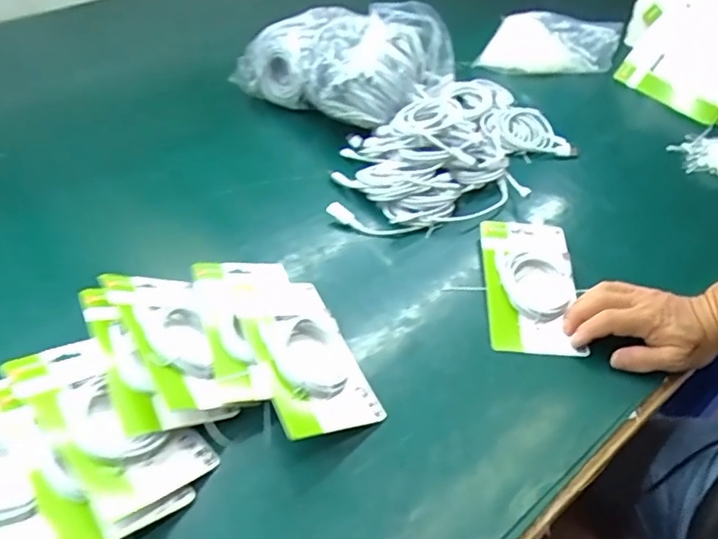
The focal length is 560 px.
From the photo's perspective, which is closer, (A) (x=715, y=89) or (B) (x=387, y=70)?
(B) (x=387, y=70)

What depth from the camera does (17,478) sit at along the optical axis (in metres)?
0.437

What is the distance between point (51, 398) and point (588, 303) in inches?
20.45

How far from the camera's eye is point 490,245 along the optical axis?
66.0 centimetres

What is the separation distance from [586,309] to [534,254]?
0.313 feet

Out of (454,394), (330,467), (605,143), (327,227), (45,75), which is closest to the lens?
(330,467)

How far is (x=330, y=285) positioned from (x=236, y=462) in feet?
0.721

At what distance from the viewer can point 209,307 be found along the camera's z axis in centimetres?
55.6

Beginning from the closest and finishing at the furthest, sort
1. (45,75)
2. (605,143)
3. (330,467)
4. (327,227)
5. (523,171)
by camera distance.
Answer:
(330,467) → (327,227) → (523,171) → (605,143) → (45,75)

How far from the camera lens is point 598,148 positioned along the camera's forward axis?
858 mm

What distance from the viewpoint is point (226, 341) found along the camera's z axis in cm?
53.6

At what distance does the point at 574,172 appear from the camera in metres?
0.810

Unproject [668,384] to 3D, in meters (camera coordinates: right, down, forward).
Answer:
(0.307, 0.114, 0.551)

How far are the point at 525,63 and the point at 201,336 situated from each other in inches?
30.65

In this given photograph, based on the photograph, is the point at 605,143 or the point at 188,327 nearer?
the point at 188,327

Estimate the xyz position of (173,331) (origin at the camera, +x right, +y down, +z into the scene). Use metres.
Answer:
(-0.181, 0.061, 0.549)

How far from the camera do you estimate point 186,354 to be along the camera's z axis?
21.41 inches

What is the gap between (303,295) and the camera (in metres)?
0.604

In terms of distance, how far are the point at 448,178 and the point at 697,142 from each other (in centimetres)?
42.8

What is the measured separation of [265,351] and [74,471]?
180 millimetres

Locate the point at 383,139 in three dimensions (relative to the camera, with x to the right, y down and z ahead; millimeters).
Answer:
(34, -179, 766)

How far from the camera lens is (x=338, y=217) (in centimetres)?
69.8

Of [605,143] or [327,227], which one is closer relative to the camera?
[327,227]
